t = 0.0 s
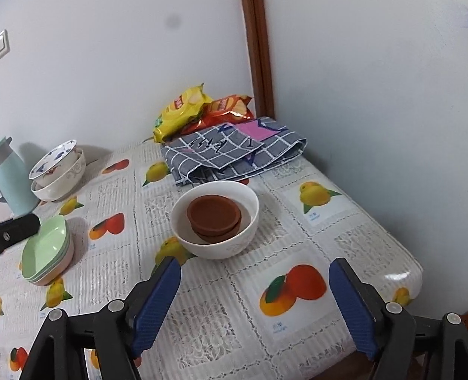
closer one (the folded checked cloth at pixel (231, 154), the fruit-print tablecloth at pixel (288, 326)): the fruit-print tablecloth
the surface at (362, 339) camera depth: 6.0 centimetres
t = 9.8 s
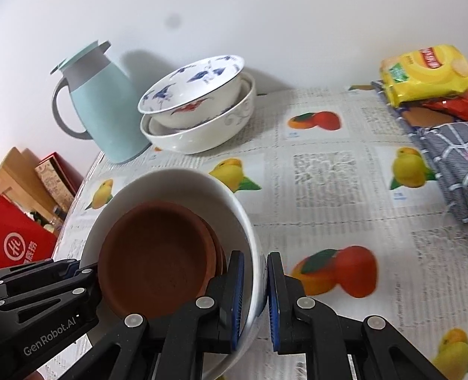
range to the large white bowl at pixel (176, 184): 13.9 centimetres
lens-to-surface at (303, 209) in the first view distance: 34.4 centimetres
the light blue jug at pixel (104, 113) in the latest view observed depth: 34.6 centimetres
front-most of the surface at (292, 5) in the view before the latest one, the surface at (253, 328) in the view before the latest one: the surface at (253, 328) in the view before the latest one
